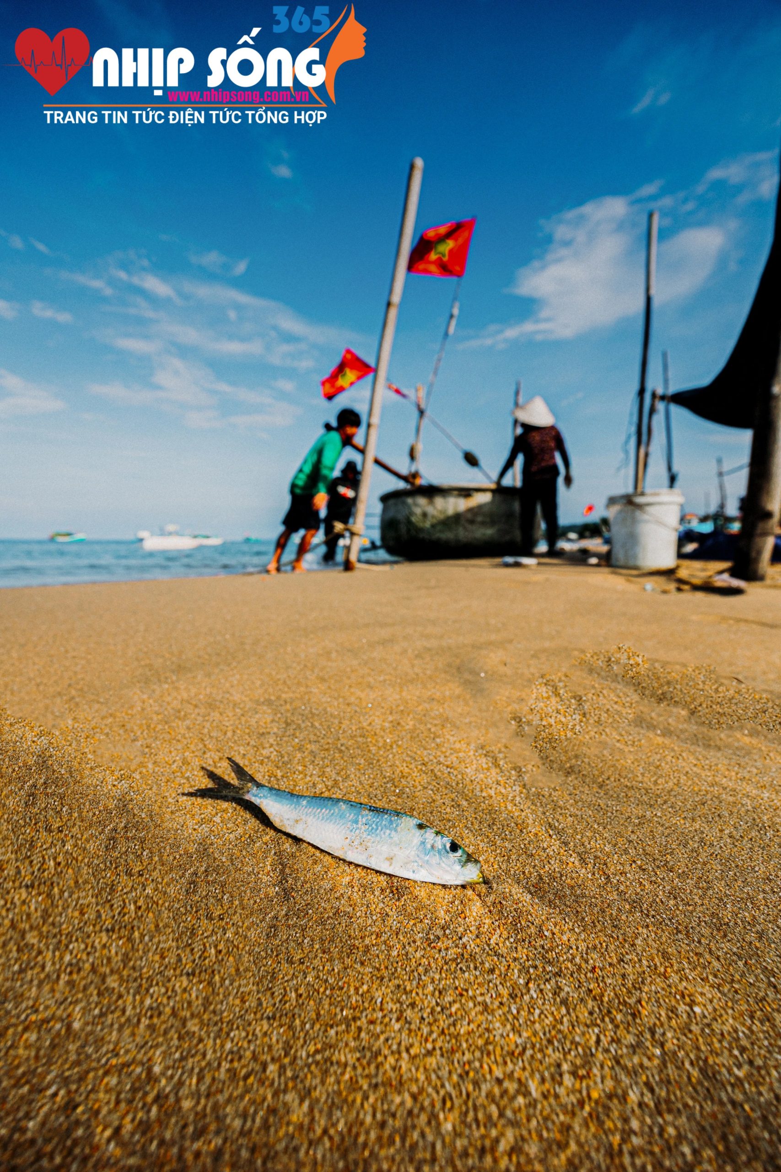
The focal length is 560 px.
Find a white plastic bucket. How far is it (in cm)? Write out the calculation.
Location: (645, 529)
Opposite edges: (633, 568), (657, 489)
Size in pixels = sqrt((657 - 633)**2 + (568 - 489)**2) = 83 px
True size ~ 39.0 cm
Depth = focal length * true size / size in pixels = 560 * 39.0 / 83 = 263.1 cm
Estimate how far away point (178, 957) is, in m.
0.818
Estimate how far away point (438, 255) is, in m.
2.898
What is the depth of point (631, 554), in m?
2.688
